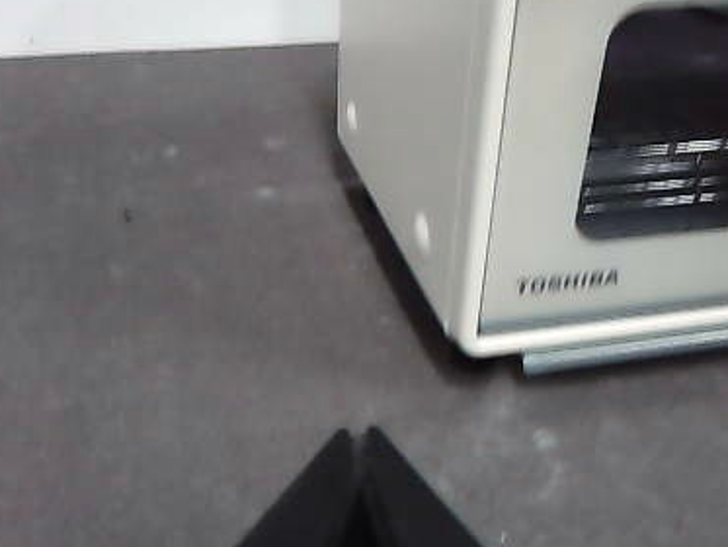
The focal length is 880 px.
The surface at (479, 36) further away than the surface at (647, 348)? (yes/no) No.
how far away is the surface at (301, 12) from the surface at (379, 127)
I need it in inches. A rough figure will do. About 14 in.
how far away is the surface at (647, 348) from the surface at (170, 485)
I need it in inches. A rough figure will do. About 8 in.
